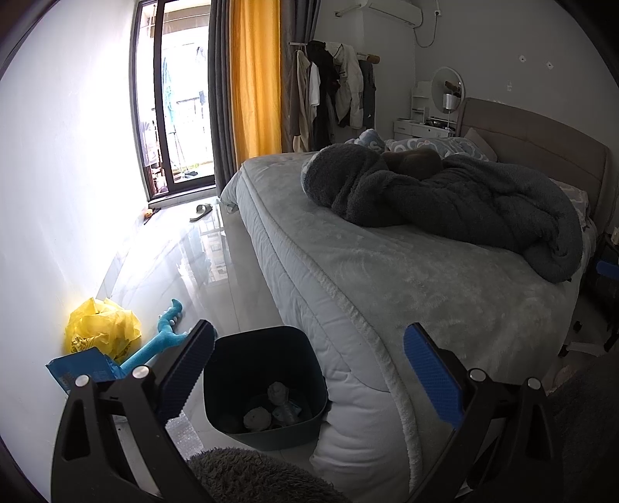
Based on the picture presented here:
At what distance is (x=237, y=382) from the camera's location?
525 millimetres

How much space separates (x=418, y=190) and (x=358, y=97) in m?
1.822

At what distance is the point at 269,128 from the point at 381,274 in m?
1.894

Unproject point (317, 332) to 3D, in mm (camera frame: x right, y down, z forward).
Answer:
(17, 126, 379)

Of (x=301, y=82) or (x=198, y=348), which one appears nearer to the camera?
(x=198, y=348)

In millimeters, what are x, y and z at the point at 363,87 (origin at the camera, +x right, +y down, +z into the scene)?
(510, -1537, 1724)

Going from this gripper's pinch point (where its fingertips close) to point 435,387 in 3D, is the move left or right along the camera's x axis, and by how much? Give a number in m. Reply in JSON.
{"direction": "right", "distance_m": 0.051}

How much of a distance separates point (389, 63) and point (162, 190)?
279.9 cm

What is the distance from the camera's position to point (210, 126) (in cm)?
159.0

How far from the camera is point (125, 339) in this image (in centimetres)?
65.4

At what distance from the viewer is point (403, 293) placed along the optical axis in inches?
12.76

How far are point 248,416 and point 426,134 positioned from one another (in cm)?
256.6

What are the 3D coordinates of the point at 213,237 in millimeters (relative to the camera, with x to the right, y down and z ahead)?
(-586, -117, 1396)

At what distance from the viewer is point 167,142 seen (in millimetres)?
1781

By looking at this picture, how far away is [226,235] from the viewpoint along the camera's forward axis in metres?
1.413

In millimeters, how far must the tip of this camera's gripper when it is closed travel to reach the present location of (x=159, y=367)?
83

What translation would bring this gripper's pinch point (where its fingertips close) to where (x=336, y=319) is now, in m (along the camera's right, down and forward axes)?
(0.042, 0.057, 0.210)

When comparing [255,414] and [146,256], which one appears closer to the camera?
[255,414]

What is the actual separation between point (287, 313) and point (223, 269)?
0.704 m

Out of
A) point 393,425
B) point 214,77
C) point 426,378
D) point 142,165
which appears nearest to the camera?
point 426,378

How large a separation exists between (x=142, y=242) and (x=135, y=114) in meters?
1.252

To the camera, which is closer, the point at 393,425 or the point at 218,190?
the point at 393,425

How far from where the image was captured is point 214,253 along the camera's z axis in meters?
1.255

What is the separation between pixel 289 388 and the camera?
599 mm

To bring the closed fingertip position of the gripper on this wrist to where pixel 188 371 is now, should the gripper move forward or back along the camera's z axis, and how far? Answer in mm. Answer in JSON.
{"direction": "back", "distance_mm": 51}

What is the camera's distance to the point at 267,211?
66.7 centimetres

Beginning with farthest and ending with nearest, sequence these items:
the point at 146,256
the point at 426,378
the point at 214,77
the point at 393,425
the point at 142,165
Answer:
the point at 142,165
the point at 214,77
the point at 146,256
the point at 393,425
the point at 426,378
